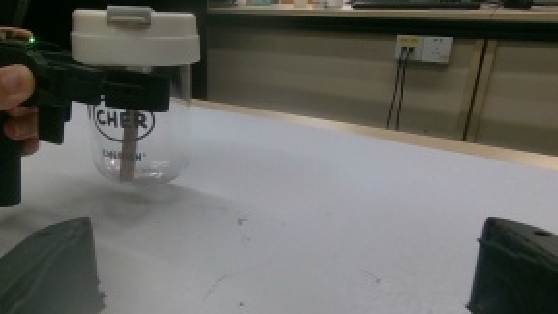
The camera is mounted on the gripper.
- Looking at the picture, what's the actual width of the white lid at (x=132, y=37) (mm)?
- 32 millimetres.
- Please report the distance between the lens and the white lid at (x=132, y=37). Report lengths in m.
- 0.252 metres.
